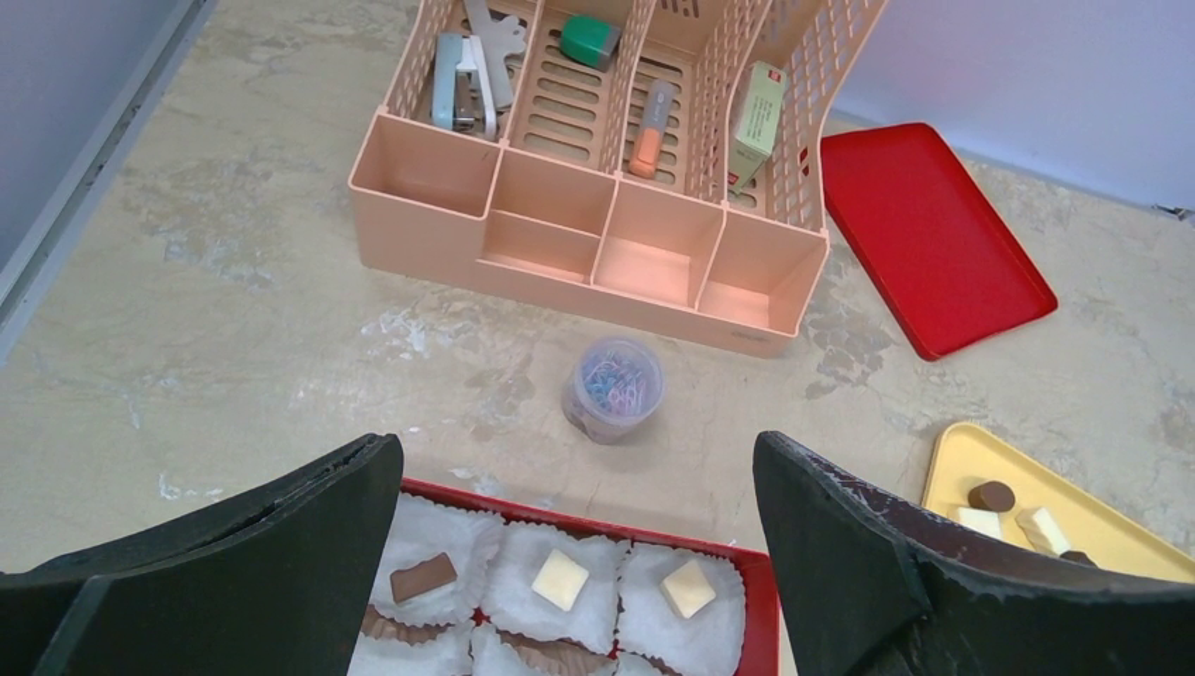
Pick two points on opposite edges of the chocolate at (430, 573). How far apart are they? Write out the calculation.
True span ≈ 3.4 cm
Endpoints: (392, 589), (452, 565)
Span in pixels = √((452 - 392)² + (589 - 565)²) = 65 px
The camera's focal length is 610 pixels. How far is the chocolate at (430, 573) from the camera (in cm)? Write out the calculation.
Distance = focal length × true span / span in pixels = 610 × 3.4 / 65 = 31.9 cm
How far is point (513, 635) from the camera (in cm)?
34.5
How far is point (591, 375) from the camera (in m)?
0.397
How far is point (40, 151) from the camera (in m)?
0.418
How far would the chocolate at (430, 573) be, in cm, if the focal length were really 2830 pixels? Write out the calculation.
Distance = focal length × true span / span in pixels = 2830 × 3.4 / 65 = 148.0 cm
